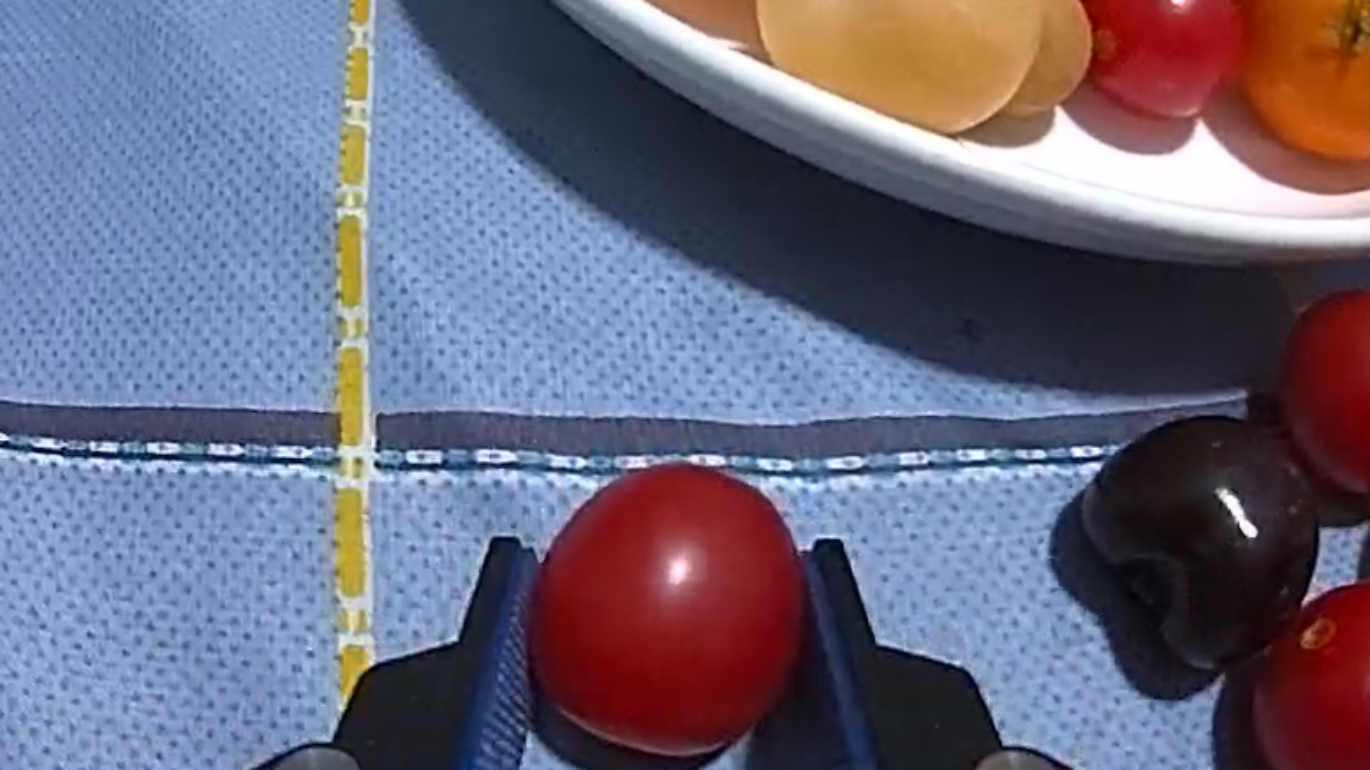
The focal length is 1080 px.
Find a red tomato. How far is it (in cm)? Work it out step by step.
Location: (673, 584)
Edge pixels: (641, 749), (697, 467)
Apparent size = sqrt((697 - 641)**2 + (749 - 467)**2) = 288 px
Real size ~ 3.0 cm
Depth = focal length * real size / apparent size = 1080 * 3.0 / 288 = 11.2 cm
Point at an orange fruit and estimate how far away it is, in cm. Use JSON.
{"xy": [1347, 4], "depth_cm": 14.6}
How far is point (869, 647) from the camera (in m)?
0.10
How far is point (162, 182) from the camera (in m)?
0.16
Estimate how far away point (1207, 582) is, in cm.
12.0
